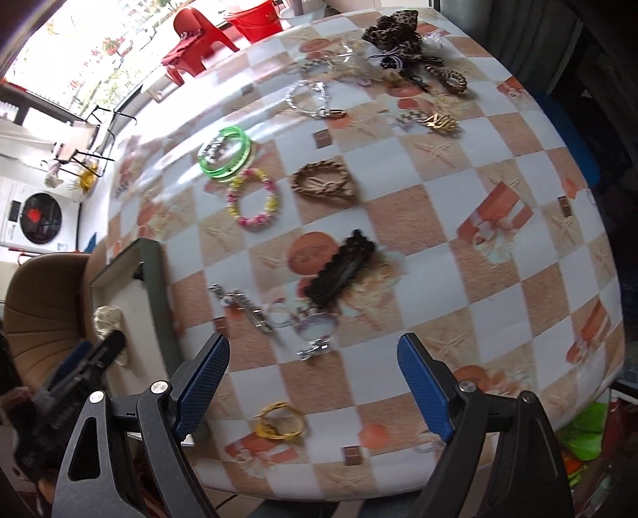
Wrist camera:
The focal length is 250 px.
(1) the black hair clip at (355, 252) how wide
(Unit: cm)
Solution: 2.7 cm
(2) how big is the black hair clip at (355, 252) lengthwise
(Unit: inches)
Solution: 3.0 in
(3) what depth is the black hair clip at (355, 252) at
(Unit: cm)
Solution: 22.2 cm
